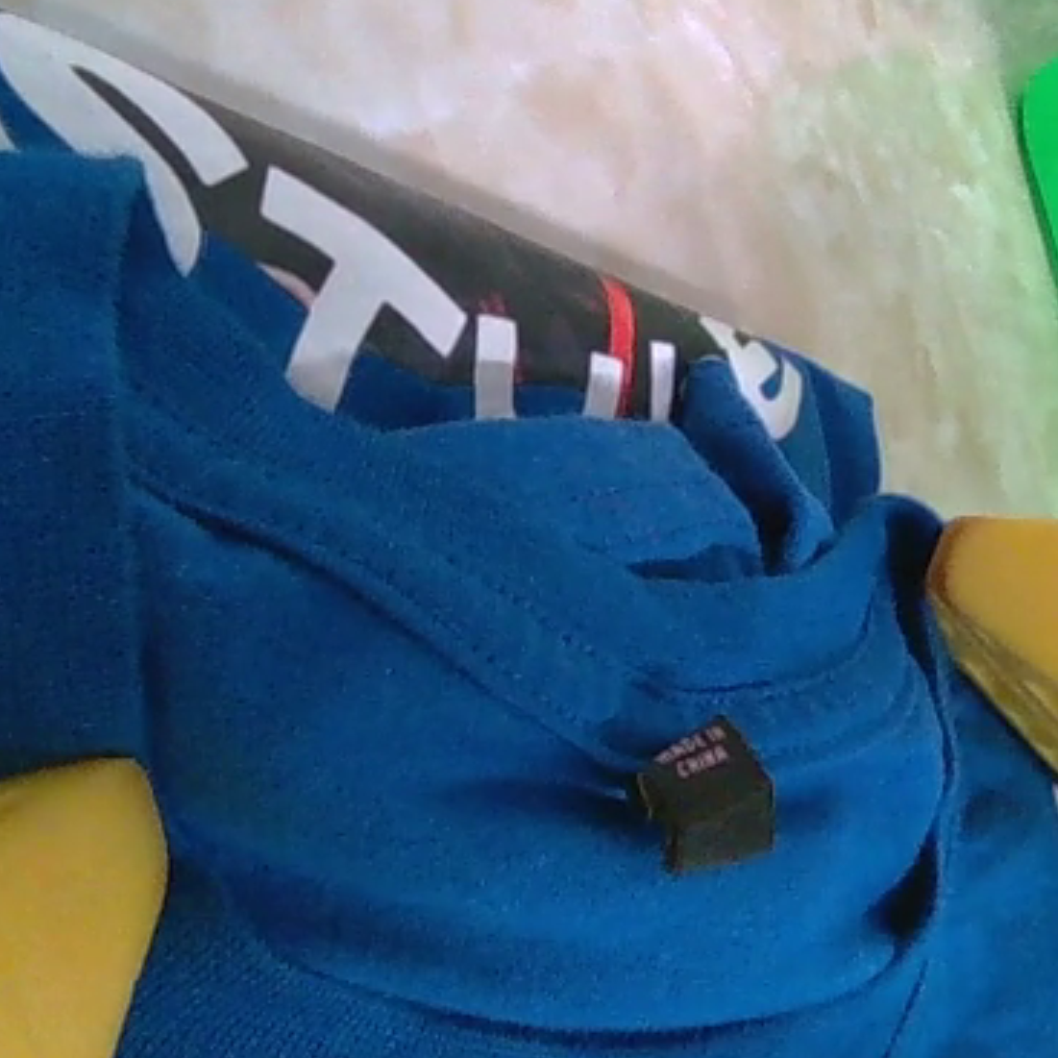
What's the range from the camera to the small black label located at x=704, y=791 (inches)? 4.8 inches
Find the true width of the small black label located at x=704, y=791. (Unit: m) 0.013 meters
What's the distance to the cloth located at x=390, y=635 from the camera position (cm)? 11.2 centimeters
